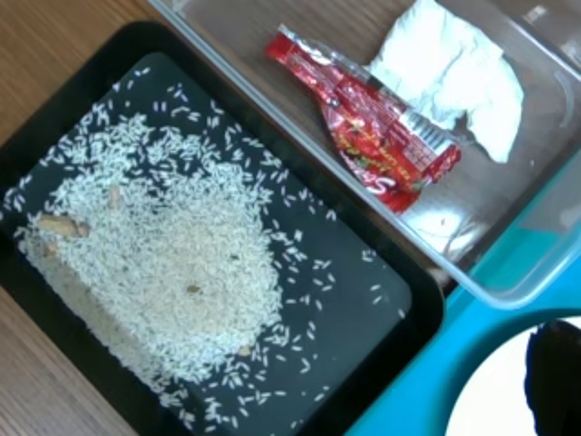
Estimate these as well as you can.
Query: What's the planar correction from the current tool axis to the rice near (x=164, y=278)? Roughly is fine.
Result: 57 millimeters to the left, then 187 millimeters down
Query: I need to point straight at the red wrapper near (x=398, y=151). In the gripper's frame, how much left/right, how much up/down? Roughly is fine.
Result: 92 millimeters to the right, then 96 millimeters down
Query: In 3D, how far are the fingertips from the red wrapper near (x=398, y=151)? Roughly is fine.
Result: approx. 284 millimeters
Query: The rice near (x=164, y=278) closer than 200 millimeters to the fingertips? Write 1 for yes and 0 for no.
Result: 0
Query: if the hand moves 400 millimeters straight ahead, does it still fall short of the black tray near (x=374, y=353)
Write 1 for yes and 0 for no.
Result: 0
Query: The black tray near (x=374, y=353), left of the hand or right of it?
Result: right
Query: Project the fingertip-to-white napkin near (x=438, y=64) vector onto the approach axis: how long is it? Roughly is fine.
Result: approx. 284 millimeters
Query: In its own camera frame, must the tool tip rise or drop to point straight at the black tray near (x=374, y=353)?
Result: down
